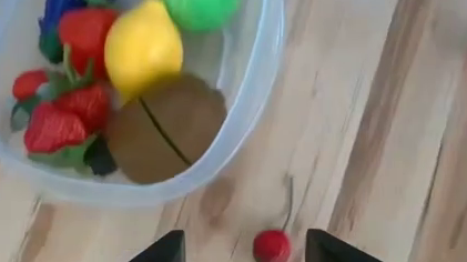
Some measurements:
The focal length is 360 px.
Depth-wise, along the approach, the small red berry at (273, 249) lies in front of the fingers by 68mm.
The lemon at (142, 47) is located 131mm from the end effector's fingertips.
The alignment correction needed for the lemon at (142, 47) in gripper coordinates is 50mm left and 57mm up.
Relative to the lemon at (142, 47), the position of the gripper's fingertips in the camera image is lower.
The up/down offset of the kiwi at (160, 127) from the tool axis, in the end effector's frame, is 21mm up.
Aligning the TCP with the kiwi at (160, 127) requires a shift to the left.
